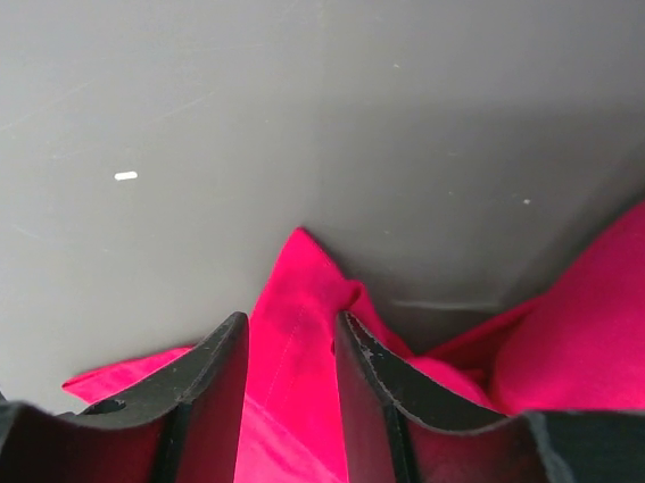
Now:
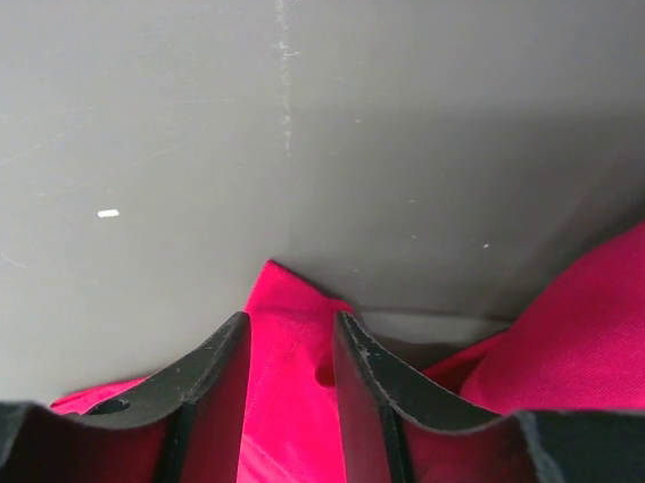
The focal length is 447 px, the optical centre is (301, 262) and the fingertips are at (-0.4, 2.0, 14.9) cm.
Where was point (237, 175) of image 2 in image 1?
[265, 131]
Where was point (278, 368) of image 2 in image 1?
[299, 346]
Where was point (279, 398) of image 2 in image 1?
[303, 373]
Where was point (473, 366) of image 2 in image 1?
[507, 333]
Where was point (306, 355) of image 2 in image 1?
[327, 332]
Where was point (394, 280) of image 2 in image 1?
[425, 244]
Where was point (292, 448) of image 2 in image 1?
[316, 425]
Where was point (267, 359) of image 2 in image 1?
[288, 337]
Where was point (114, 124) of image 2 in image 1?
[133, 75]
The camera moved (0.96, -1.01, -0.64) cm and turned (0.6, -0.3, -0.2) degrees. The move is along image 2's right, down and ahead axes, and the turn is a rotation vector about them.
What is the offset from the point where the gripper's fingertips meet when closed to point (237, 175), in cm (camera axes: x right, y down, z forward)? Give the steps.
Match in image 1: (265, 131)
Lens distortion: small
Corrected for the turn = (265, 131) rotated by (-0.6, 0.3, 0.2) degrees = (268, 136)
Disparity in y = 136 - 175 = -39 px
Pixels from centre = 136 - 262 = -126 px
Depth = (focal length * move down - pixels from centre * move ahead) / disparity = (447 * (-1.01) - (-126) * (-0.64)) / (-39) = (-451.47 - 80.64) / (-39) = -532.11 / (-39) = 13.6 cm
Right of the camera = (x - centre x) * depth / focal length = (237 - 301) * 13.6 / 447 = -1.9 cm
Down from the camera = (y - centre y) * depth / focal length = (175 - 262) * 13.6 / 447 = -2.6 cm
Offset = (right, down, depth) - fingertips = (-1.9, -2.6, 13.6) - (-0.4, 2.0, 14.9) = (-1.5, -4.6, -1.3) cm
Would closing now pinch that exact spot? no
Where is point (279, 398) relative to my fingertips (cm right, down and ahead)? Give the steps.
Match in image 1: (303, 373)
Lens distortion: small
Corrected for the turn = (303, 373) rotated by (-0.6, 0.3, 0.2) degrees = (305, 378)
Disparity in x = 305 - 279 = 26 px
Pixels from centre = 305 - 301 = 4 px
Depth = (focal length * move right - pixels from centre * move ahead) / disparity = (447 * 0.96 - 4 * (-0.64)) / 26 = (429.12 - (-2.56)) / 26 = 431.68 / 26 = 16.6 cm
Right of the camera = (x - centre x) * depth / focal length = (279 - 301) * 16.6 / 447 = -0.8 cm
Down from the camera = (y - centre y) * depth / focal length = (398 - 262) * 16.6 / 447 = 5.1 cm
Offset = (right, down, depth) - fingertips = (-0.8, 5.1, 16.6) - (-0.4, 2.0, 14.9) = (-0.4, 3.1, 1.7) cm
Would closing now pinch that exact spot? no
